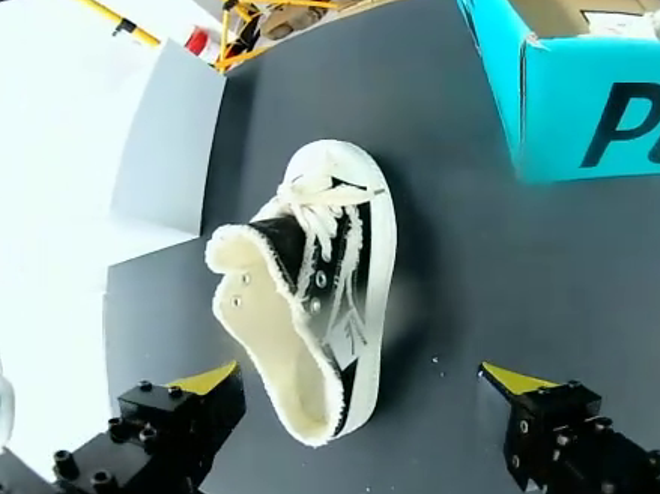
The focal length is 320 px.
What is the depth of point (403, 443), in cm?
23.5
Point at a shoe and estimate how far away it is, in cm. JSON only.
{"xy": [316, 302], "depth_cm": 19.1}
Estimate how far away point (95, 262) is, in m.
0.475
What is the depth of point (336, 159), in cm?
24.0
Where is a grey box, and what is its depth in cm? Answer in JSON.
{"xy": [164, 144], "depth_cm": 33.6}
